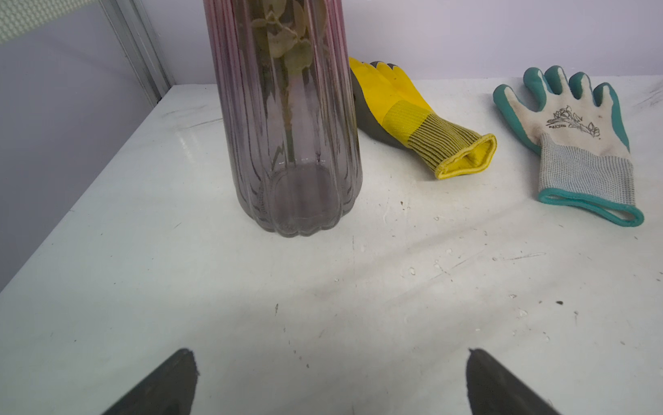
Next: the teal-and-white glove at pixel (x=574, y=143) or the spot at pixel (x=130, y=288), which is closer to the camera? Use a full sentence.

In the comparison between the teal-and-white glove at pixel (x=574, y=143) and the spot at pixel (x=130, y=288), the closer to the camera is the spot at pixel (x=130, y=288).

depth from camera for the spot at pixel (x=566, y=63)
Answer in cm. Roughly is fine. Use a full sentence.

The spot at pixel (x=566, y=63) has a depth from the camera of 38 cm.

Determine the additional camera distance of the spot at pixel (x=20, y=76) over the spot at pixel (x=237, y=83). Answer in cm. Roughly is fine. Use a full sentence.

Behind the spot at pixel (x=237, y=83), at a greater camera distance, sits the spot at pixel (x=20, y=76), by 11 cm.

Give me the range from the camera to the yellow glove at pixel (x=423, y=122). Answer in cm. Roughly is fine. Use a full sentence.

Relative to the camera, the yellow glove at pixel (x=423, y=122) sits at a depth of 25 cm.

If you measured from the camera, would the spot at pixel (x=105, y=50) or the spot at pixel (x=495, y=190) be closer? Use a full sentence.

Measured from the camera, the closer of the spot at pixel (x=105, y=50) and the spot at pixel (x=495, y=190) is the spot at pixel (x=495, y=190).

